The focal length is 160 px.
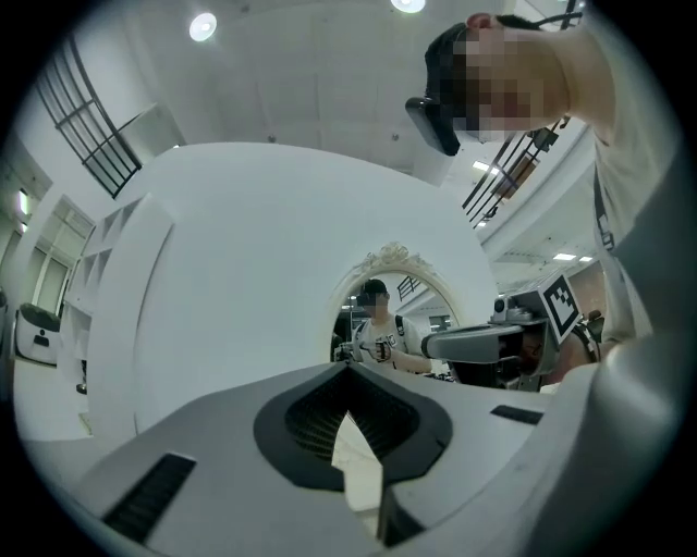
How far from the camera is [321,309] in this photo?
1.701 ft

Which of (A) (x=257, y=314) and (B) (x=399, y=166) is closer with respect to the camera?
(A) (x=257, y=314)

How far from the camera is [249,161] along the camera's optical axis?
90.4 centimetres

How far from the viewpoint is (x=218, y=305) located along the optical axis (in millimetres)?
512

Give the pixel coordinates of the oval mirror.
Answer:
[392,317]

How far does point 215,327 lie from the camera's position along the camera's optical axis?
0.48 metres

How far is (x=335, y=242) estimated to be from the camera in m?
0.63

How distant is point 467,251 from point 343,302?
62.8 cm

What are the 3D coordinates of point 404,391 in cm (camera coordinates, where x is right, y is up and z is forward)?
(2.6, -5.3, 6.5)

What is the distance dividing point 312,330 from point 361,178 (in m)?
0.80

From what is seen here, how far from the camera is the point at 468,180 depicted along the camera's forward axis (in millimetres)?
3916

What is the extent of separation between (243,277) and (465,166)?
229.53 inches

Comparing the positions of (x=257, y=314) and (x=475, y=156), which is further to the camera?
(x=475, y=156)

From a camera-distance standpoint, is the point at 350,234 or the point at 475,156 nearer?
the point at 350,234

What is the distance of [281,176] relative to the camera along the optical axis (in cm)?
81.3

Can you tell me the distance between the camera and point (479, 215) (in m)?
2.83

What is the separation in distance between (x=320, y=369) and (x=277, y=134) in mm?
4950

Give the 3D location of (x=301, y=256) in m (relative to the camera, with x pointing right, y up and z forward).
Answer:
(-0.178, 0.080, 0.600)
